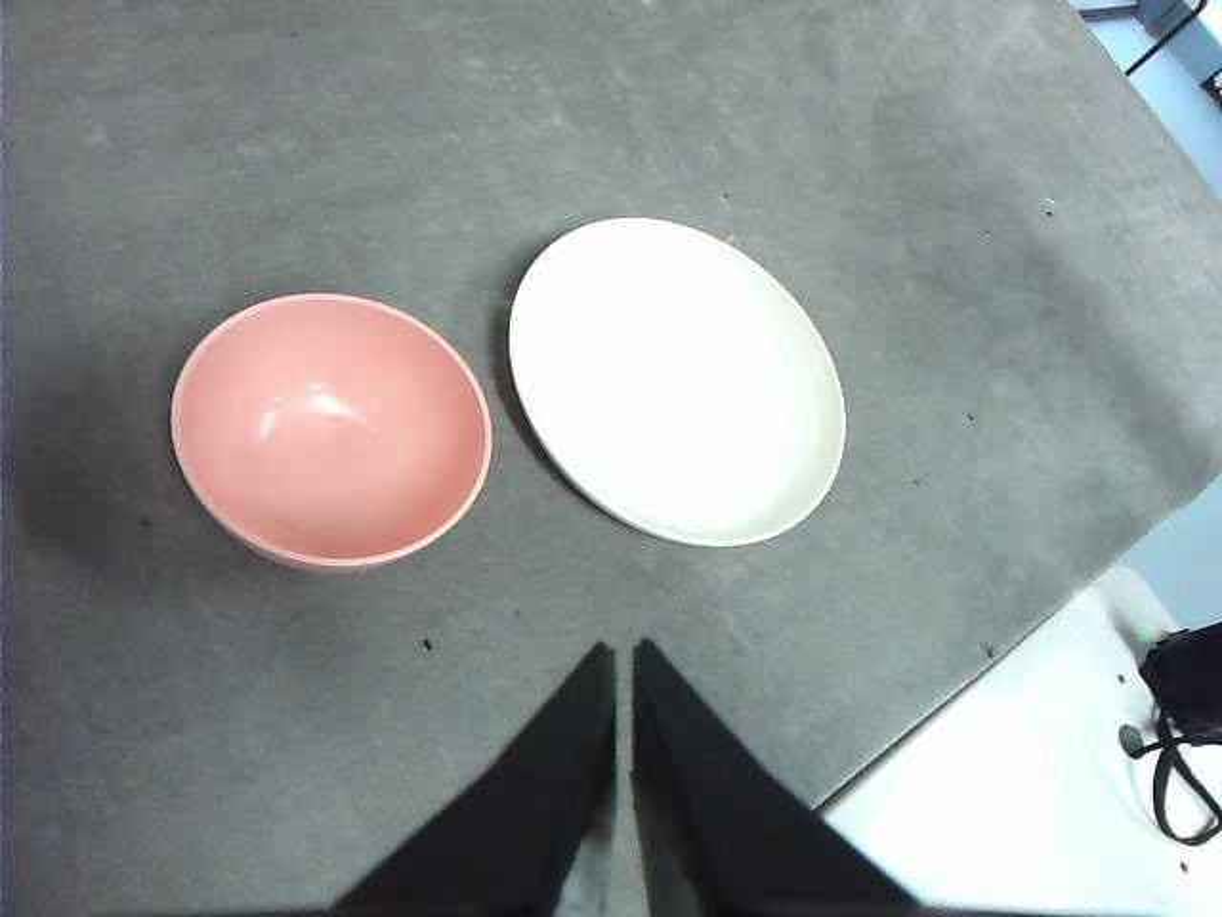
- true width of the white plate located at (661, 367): 20 centimeters
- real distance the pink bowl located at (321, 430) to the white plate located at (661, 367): 19 centimeters
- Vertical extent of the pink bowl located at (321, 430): 5 centimeters
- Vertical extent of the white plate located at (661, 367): 2 centimeters
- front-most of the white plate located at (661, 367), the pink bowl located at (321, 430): the pink bowl
